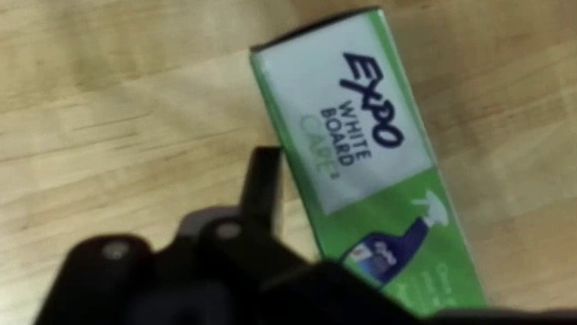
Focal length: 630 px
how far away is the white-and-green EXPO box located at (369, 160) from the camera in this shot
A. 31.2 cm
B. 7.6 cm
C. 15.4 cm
C
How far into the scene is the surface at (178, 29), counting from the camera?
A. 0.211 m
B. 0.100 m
A
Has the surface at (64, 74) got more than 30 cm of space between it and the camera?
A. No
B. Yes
A
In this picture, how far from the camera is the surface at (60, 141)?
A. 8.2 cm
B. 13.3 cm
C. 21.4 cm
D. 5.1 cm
C
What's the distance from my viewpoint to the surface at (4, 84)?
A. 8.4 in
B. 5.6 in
A
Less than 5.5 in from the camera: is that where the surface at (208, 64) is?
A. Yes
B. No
B
